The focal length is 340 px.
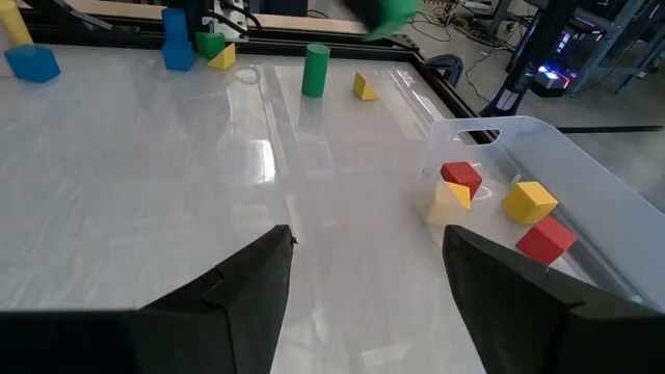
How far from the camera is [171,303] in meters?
0.060

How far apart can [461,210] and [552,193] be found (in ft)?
0.400

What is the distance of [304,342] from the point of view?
0.755ft

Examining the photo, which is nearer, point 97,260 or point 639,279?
point 97,260

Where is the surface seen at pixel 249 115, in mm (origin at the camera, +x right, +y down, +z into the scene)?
(-100, -87, 412)

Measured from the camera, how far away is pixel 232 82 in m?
0.463

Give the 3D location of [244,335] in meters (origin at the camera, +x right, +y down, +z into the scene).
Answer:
(-0.017, 0.029, 0.066)

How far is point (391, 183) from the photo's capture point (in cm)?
36.3

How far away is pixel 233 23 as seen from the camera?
0.536 meters

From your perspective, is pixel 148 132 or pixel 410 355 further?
pixel 148 132

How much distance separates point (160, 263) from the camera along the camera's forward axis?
0.254 metres

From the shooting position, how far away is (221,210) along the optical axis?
11.80 inches

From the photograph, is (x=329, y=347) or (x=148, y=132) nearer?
(x=329, y=347)

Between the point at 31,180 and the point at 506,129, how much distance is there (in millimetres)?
443

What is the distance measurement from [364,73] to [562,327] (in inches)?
20.95

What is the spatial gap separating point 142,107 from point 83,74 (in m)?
0.107

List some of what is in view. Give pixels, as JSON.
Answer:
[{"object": "clear tray", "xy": [582, 192]}]

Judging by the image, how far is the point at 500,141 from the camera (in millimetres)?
353
